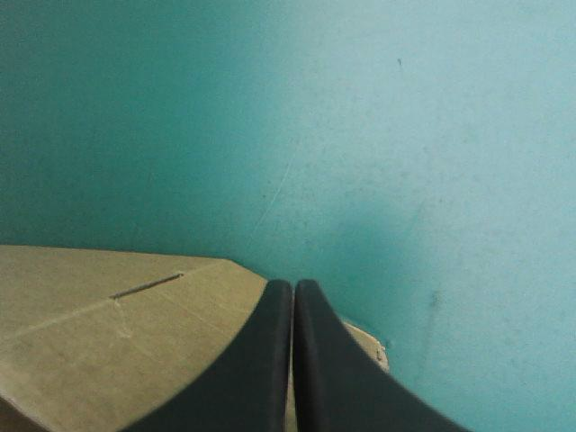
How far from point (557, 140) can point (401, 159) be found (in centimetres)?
8.6

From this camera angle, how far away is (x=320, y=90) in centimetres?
27.7

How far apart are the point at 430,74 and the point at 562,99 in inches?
2.91

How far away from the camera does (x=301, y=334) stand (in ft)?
0.31

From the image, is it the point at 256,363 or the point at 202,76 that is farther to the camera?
the point at 202,76

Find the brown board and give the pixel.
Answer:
(109, 342)

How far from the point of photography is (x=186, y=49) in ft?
0.96

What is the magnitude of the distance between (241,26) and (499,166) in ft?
0.59

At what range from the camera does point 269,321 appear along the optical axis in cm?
9.4

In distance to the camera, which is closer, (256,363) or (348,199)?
(256,363)

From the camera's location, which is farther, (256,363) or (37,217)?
(37,217)

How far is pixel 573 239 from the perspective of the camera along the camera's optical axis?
9.88 inches

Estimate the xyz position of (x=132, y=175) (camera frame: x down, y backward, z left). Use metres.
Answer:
(-0.013, -0.297, 0.103)

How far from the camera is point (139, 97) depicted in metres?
0.30

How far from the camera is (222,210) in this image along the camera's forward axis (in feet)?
0.94

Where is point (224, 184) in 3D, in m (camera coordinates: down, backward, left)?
(-0.007, -0.287, 0.040)

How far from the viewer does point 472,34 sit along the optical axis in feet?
0.86

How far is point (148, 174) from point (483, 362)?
0.23m

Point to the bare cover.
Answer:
[135, 342]
